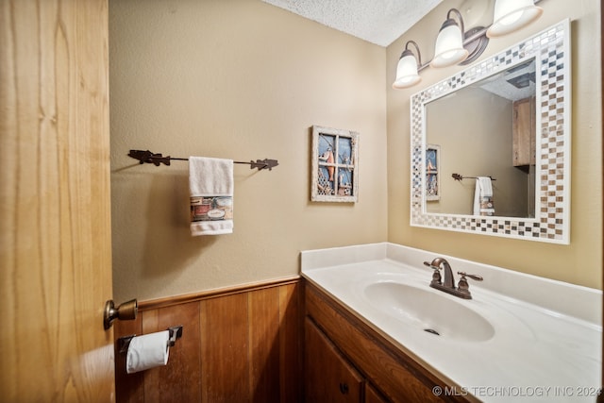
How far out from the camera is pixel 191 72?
92cm

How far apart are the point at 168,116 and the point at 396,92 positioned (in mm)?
1262

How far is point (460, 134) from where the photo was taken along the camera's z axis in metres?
1.00

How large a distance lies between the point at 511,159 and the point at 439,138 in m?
0.34

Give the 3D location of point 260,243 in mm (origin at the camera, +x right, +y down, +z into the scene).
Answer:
(-212, 209, 1051)

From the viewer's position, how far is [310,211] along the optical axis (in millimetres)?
1159

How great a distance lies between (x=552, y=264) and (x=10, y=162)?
1328mm

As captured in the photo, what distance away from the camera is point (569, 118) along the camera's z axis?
670 mm

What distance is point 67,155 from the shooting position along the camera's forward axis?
36 centimetres

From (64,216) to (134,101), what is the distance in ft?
2.33

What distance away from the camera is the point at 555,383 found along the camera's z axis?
43cm

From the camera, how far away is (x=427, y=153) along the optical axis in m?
1.13

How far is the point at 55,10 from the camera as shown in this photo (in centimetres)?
33

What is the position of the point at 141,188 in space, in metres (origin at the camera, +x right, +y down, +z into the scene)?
(-0.65, -0.05, 0.85)

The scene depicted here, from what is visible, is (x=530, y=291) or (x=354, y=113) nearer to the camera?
(x=530, y=291)

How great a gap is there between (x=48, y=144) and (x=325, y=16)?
1.33 m

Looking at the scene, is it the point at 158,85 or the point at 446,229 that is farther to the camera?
the point at 446,229

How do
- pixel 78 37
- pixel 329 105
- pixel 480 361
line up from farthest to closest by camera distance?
pixel 329 105 → pixel 480 361 → pixel 78 37

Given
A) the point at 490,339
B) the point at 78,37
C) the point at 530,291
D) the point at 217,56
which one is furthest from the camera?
the point at 217,56

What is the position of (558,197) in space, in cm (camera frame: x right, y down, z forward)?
(85, -1, 70)

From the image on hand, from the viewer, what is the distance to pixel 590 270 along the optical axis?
650 millimetres

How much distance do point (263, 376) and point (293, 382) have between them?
178mm

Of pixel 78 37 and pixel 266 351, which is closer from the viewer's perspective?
pixel 78 37
